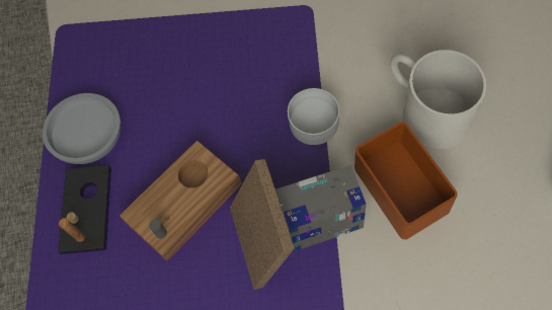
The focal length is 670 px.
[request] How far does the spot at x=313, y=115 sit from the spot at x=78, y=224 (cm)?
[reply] Roughly 29.9 centimeters
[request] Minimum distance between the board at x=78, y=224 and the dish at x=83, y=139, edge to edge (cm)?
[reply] Roughly 0.6 centimeters
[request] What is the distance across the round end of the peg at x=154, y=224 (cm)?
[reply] Roughly 1.2 centimeters
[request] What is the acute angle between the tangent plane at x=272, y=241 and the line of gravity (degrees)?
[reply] Roughly 22 deg
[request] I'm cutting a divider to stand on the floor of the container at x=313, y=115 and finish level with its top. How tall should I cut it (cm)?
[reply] Roughly 2.8 centimeters
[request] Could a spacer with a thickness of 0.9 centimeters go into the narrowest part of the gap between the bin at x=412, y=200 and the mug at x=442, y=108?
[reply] Yes
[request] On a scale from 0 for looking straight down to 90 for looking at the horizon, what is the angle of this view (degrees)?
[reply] Roughly 24 deg
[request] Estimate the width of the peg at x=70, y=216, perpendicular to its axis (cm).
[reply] Roughly 1.0 centimeters
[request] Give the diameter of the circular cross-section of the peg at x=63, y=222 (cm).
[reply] Roughly 1.0 centimeters
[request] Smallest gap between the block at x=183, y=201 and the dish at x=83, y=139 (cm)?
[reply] Roughly 7.9 centimeters
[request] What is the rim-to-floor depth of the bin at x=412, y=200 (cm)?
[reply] Roughly 5.0 centimeters
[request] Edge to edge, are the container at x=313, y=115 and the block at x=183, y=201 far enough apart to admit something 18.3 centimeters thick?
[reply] No
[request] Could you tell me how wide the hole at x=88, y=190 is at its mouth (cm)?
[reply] Roughly 2.0 centimeters
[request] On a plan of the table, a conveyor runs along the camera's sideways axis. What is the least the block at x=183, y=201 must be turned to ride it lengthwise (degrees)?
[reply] Roughly 48 deg
